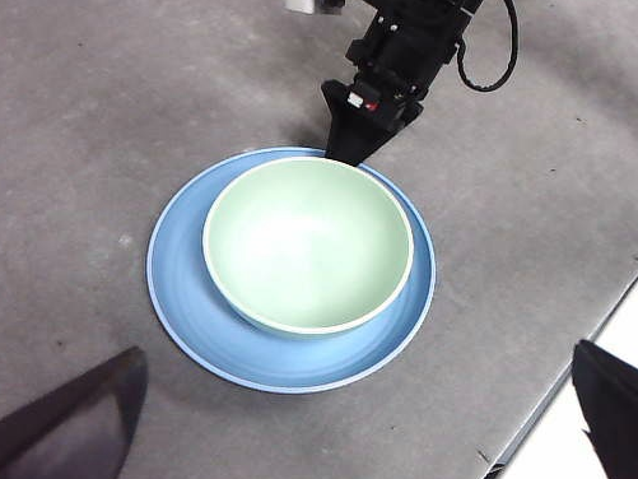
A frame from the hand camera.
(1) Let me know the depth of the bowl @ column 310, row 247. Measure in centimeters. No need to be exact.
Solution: Looks like 44cm.
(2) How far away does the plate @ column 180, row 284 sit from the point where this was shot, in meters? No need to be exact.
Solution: Looks like 0.41m.
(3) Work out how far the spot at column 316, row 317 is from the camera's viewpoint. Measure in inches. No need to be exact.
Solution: About 16in.
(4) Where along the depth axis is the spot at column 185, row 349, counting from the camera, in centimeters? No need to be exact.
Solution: Somewhere near 37cm.
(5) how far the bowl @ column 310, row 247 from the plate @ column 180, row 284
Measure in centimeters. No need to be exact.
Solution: I get 10cm.
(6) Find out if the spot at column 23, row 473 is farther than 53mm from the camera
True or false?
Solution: true
